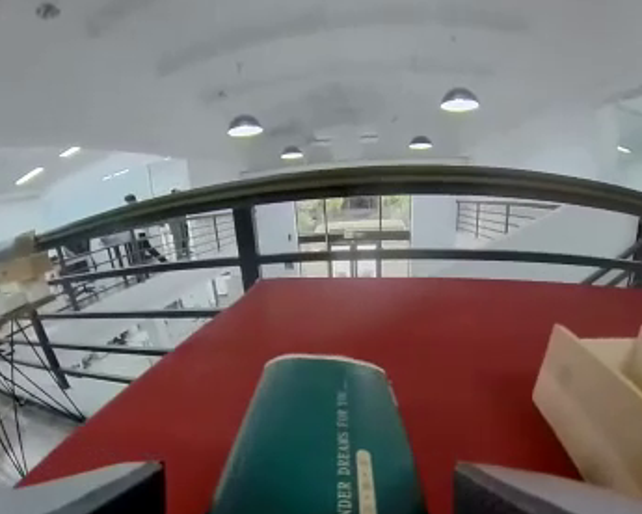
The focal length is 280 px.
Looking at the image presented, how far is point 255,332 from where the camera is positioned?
422mm

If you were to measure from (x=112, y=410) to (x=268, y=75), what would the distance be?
18.095 feet

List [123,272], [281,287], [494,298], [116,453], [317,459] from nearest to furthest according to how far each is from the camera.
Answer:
[317,459], [116,453], [494,298], [281,287], [123,272]

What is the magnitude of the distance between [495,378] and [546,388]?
0.077 m

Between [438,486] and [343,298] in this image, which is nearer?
[438,486]

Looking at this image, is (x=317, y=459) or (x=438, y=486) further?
(x=438, y=486)

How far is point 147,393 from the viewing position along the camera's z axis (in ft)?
0.864

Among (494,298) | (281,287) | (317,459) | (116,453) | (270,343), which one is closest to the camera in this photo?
(317,459)

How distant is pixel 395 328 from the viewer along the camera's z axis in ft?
1.349

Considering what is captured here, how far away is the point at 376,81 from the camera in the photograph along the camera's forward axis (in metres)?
5.069

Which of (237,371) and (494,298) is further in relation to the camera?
(494,298)

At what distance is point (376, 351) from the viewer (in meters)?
0.348

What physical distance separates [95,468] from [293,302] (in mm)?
433

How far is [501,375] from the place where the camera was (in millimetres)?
274

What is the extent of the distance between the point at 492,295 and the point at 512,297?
44mm

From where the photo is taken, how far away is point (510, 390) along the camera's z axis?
24.7 centimetres

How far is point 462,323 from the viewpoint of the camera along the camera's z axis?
419 millimetres

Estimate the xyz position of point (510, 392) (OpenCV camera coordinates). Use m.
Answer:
(0.207, 0.132, 0.244)

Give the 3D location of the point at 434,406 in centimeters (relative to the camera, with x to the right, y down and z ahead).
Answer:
(11.3, 13.9, 23.3)

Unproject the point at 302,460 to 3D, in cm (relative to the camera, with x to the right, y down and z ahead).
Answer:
(-0.6, 7.1, 8.0)

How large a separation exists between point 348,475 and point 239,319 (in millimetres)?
436

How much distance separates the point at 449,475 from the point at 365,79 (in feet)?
19.850

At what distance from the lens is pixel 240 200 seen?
0.821 m
